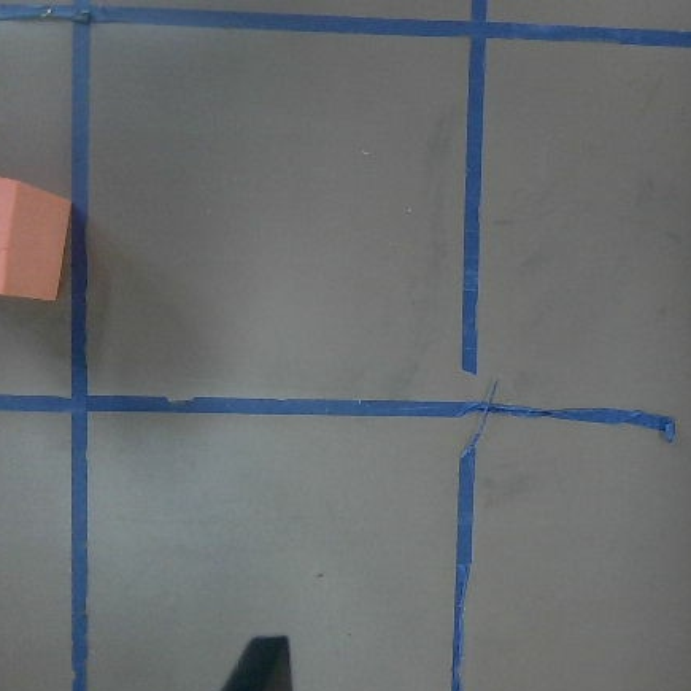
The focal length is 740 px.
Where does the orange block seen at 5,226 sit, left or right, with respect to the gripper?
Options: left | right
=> left
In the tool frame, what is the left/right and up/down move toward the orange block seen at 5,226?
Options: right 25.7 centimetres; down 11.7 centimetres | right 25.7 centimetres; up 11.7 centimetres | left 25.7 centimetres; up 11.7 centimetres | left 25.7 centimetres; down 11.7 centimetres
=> left 25.7 centimetres; up 11.7 centimetres
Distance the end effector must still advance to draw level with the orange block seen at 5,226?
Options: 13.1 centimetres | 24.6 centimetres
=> 24.6 centimetres
